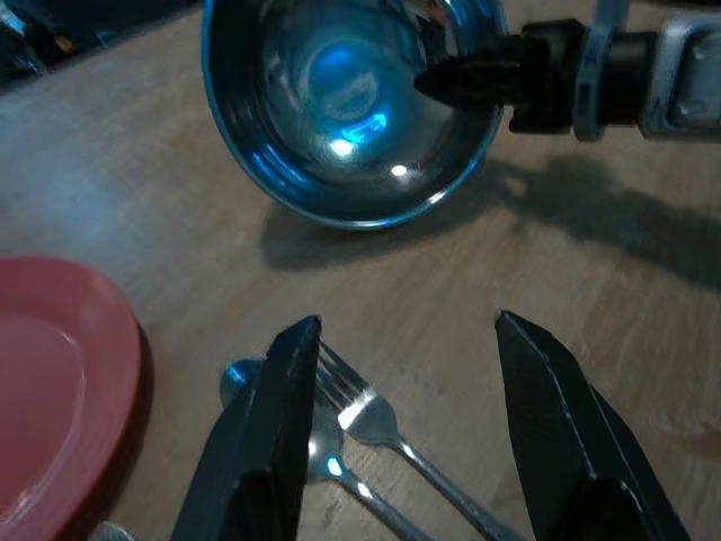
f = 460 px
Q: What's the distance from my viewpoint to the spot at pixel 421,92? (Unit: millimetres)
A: 295
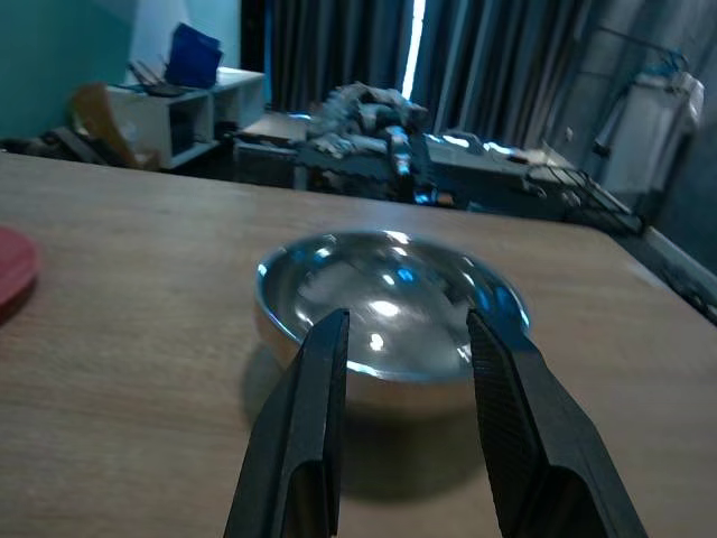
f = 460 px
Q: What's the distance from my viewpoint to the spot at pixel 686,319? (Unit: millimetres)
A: 431
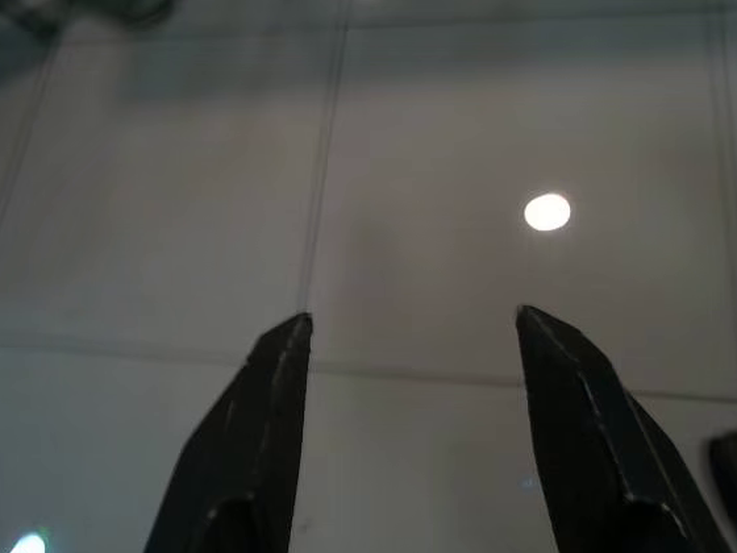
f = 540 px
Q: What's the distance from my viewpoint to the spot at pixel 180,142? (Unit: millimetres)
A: 918
